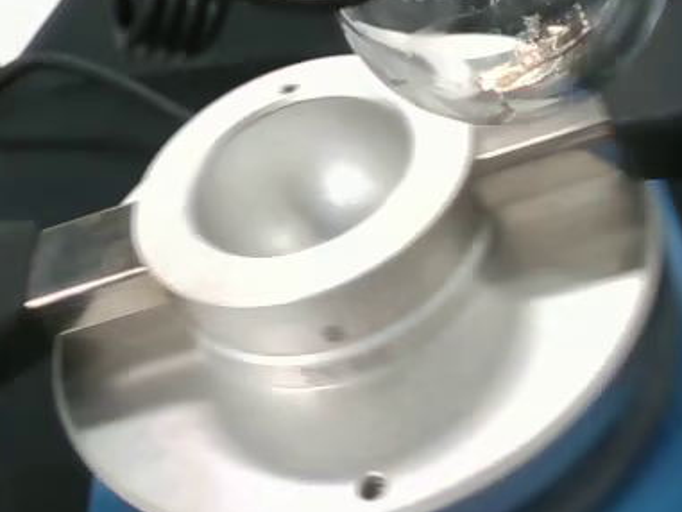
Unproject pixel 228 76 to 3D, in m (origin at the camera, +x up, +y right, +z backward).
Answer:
(0.077, -0.048, -0.465)

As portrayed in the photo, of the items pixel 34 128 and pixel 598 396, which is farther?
pixel 34 128

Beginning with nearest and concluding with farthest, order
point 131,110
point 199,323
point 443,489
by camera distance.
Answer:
point 443,489 → point 199,323 → point 131,110

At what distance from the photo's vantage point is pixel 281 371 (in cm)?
22.7

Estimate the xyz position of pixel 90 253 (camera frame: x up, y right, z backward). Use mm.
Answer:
(1, -56, -245)

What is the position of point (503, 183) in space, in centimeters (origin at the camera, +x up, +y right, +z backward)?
(1.5, 3.5, -23.0)

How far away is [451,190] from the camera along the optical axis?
0.217 m

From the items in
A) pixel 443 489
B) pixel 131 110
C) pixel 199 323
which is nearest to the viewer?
pixel 443 489

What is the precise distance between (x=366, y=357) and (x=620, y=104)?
0.239 ft

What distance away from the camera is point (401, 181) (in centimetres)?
22.2

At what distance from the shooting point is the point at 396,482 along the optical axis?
208 millimetres

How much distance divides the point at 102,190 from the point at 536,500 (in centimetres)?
27.0

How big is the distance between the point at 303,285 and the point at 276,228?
2.3 centimetres

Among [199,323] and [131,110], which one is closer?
[199,323]

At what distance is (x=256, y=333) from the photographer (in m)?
0.222

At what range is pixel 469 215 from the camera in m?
0.223

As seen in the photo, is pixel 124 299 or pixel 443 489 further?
pixel 124 299

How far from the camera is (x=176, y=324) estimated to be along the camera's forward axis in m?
0.255

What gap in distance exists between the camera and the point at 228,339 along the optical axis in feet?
0.747

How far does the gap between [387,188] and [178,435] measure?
6.8cm

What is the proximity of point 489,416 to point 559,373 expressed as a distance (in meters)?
0.016

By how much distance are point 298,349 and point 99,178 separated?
0.245 meters

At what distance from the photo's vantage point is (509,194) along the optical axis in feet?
0.764
